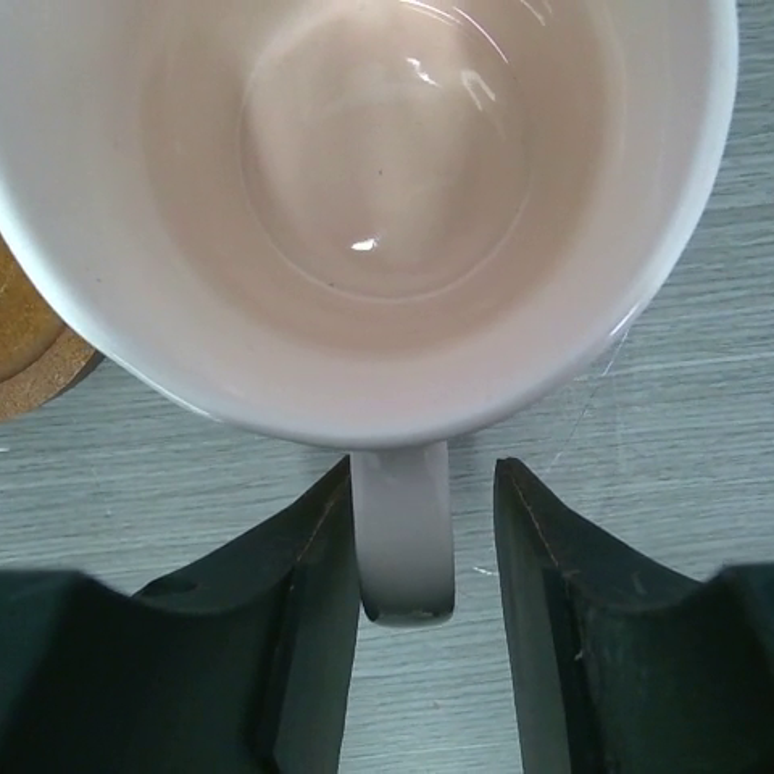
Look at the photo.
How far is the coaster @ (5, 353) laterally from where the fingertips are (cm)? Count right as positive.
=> -11.0
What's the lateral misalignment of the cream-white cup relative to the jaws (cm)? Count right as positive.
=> -1.7
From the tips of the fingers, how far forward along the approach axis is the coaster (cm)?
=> 2.9
